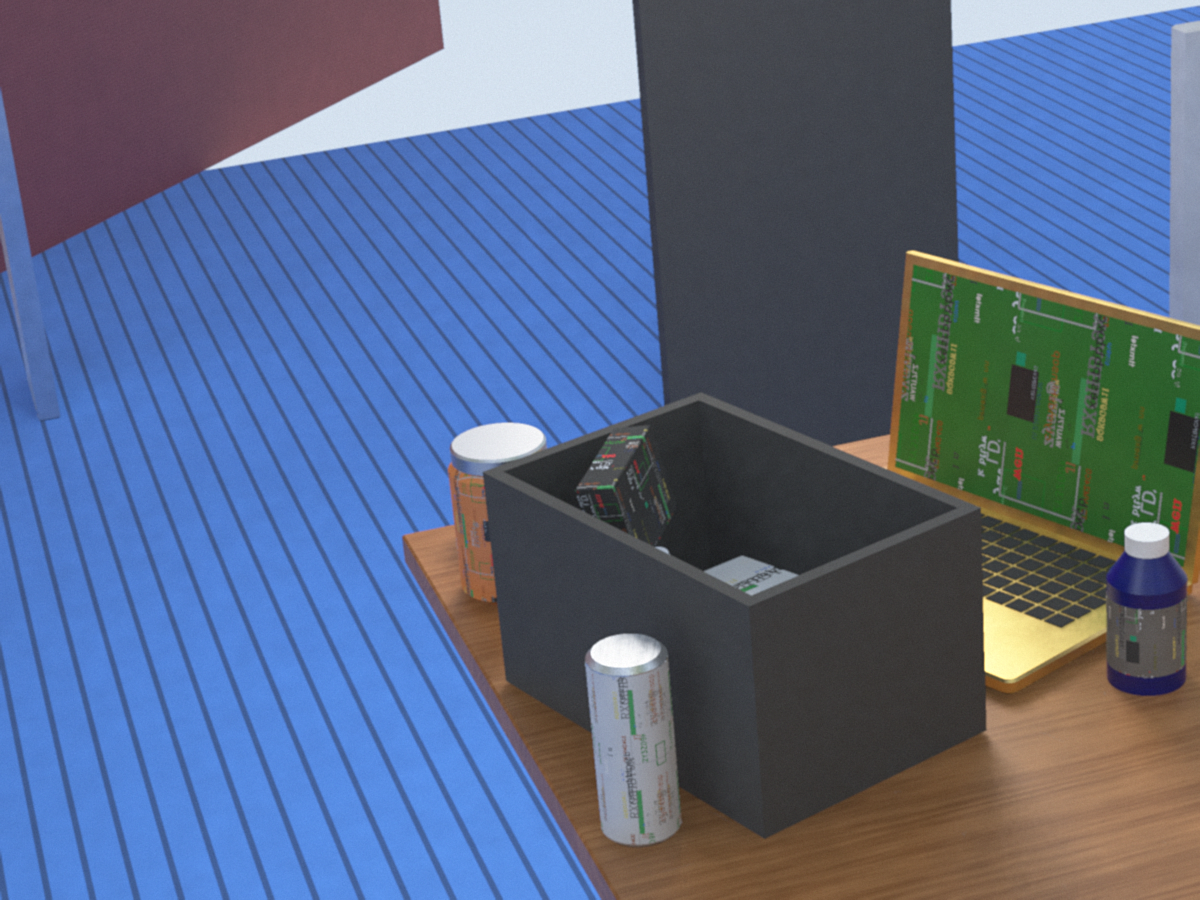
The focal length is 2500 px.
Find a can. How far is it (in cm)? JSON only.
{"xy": [633, 739], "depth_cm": 159.8}
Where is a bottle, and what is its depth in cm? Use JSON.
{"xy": [1146, 615], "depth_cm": 173.5}
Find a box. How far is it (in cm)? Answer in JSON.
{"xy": [629, 485], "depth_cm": 176.3}
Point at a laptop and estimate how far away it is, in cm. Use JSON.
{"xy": [1046, 445], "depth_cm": 197.1}
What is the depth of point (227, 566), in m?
4.145
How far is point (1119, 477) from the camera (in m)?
1.920
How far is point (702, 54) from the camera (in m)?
3.923
